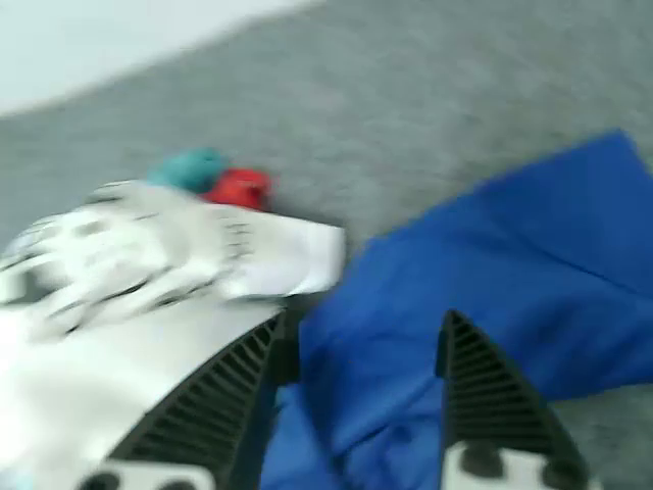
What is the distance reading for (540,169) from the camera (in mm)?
310

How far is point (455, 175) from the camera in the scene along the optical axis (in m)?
0.336

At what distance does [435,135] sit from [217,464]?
0.314 meters

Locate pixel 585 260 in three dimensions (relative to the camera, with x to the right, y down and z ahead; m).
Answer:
(0.160, 0.009, 0.285)

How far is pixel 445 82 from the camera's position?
0.362 m

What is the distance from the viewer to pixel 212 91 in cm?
42.5

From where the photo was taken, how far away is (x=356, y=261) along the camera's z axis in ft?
1.098

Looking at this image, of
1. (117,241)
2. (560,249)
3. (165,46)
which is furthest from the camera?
(165,46)

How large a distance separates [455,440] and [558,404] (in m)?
0.238

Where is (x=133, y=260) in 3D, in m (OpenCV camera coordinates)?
(-0.099, 0.007, 0.239)

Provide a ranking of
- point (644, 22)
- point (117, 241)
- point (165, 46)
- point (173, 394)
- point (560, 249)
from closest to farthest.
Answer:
1. point (173, 394)
2. point (117, 241)
3. point (560, 249)
4. point (644, 22)
5. point (165, 46)

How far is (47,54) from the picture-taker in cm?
44.7

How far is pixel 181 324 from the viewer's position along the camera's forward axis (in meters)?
0.241

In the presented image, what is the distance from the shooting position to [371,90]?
378 mm

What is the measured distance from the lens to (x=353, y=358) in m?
0.307

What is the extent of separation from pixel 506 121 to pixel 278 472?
0.290m

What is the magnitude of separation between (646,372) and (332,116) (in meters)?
0.278

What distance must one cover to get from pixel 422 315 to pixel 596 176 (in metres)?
0.144

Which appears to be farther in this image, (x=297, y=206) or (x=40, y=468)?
(x=297, y=206)

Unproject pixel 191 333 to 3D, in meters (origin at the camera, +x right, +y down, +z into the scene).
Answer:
(-0.070, 0.045, 0.241)

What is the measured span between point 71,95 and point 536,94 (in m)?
0.440

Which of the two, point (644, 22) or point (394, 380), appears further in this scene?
point (644, 22)

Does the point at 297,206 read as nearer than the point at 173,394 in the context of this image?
No
